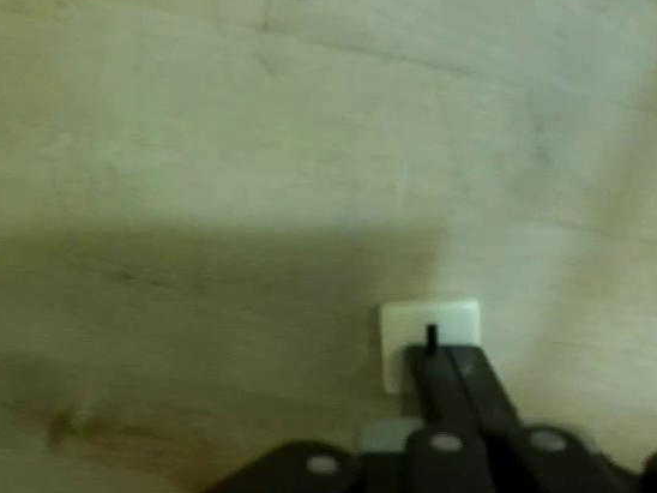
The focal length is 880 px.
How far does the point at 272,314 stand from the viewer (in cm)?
17.0

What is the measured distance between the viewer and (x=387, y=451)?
0.438ft

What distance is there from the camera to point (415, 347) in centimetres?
16.7

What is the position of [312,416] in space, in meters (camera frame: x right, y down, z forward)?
(-0.003, 0.035, 0.179)

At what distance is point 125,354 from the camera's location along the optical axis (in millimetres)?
172

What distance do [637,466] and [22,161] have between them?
13.8 centimetres

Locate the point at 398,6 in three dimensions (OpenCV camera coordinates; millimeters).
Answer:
(11, -40, 150)

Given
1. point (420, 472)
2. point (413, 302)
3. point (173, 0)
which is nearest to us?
point (420, 472)

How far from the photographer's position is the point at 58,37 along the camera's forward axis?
0.490 ft

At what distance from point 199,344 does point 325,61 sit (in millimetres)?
60

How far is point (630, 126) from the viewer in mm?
160

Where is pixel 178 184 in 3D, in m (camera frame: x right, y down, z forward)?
(-0.027, -0.011, 0.160)

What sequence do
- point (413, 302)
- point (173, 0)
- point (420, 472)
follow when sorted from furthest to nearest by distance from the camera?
point (413, 302) → point (173, 0) → point (420, 472)

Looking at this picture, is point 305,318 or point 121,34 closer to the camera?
point 121,34

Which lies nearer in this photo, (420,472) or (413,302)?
(420,472)

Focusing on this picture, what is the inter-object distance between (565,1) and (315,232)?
2.26 inches

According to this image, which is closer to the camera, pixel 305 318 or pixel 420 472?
pixel 420 472

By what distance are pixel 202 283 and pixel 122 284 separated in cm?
1.5

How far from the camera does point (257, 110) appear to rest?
156 millimetres

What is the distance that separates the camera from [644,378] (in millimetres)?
179

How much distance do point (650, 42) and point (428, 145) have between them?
0.131ft

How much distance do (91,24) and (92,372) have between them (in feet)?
0.221

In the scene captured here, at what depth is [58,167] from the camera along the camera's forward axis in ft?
0.517
